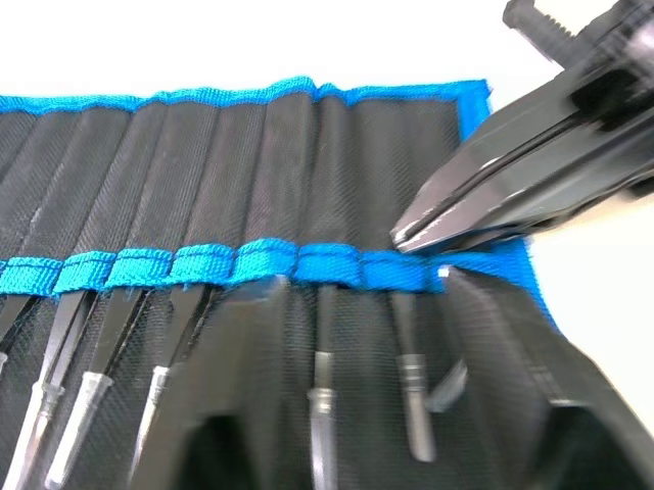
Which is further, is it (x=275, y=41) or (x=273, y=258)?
(x=275, y=41)

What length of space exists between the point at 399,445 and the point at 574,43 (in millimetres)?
115

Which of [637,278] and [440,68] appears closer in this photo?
[637,278]

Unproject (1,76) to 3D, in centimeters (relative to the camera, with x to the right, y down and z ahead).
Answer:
(-13.2, -6.7, 16.0)

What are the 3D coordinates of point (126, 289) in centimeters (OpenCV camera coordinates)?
(-5.7, 1.3, 11.3)

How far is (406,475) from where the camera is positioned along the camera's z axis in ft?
0.31

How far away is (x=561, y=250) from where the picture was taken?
11.9 centimetres

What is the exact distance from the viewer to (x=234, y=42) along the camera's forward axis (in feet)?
0.55

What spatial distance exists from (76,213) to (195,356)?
0.09 metres

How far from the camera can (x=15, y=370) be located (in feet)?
0.35

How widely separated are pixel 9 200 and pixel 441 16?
0.594 feet

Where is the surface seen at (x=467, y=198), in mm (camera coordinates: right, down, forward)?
(37, -11, 105)

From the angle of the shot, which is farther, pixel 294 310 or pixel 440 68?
pixel 440 68

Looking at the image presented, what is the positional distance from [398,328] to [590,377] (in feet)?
0.17

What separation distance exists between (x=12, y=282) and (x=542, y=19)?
18.1 centimetres

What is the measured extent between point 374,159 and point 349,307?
0.06 m

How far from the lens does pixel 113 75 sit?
6.28 inches

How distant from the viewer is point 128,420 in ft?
0.33

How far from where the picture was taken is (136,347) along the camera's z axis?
0.11 metres

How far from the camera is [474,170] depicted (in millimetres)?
105

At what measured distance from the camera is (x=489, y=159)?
104 mm
